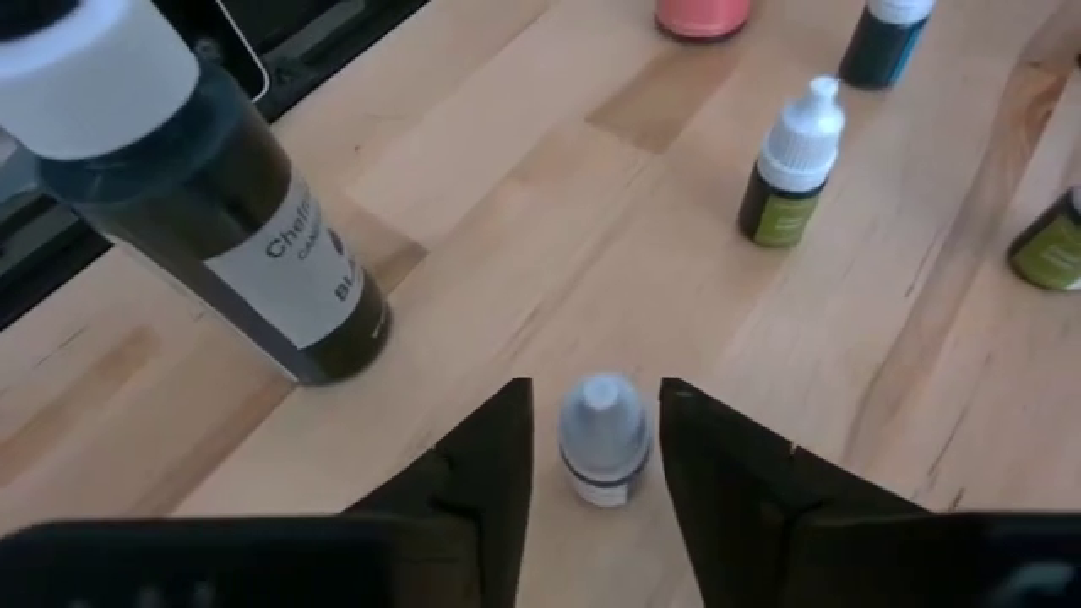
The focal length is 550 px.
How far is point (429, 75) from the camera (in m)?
0.211
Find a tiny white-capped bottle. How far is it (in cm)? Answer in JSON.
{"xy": [602, 439], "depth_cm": 9.0}
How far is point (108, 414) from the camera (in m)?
0.149
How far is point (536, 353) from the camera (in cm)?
14.6
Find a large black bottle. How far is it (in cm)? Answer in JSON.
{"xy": [220, 203], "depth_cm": 9.1}
